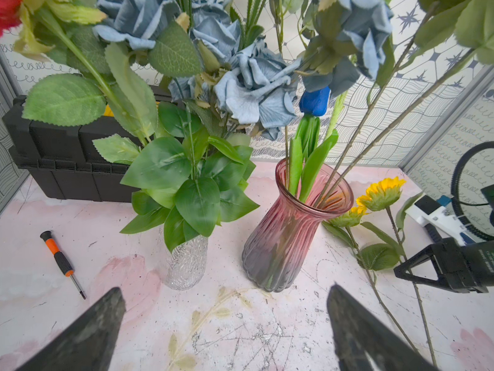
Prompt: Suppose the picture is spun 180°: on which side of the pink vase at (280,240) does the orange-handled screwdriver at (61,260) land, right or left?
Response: right

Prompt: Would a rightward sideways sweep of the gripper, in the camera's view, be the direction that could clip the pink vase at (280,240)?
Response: yes

